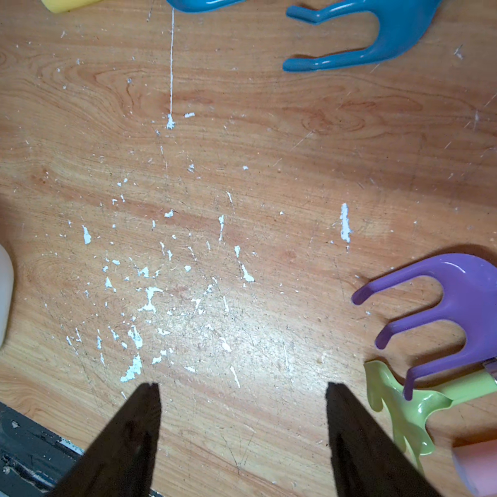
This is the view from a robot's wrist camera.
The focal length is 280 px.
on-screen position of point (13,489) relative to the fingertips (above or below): below
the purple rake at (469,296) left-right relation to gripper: right
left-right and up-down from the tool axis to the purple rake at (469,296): right 148 millimetres, then down 26 millimetres
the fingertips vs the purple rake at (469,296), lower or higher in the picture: lower
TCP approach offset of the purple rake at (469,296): 92 millimetres
